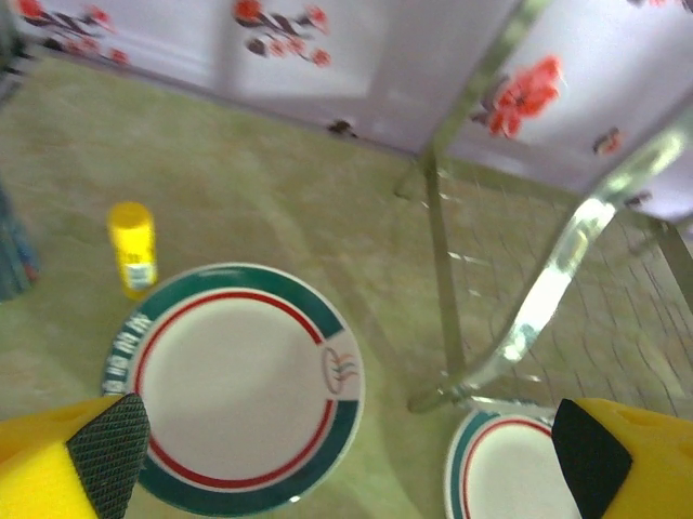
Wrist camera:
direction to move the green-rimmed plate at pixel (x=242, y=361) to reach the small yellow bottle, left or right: left
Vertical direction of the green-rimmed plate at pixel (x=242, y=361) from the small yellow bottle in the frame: down
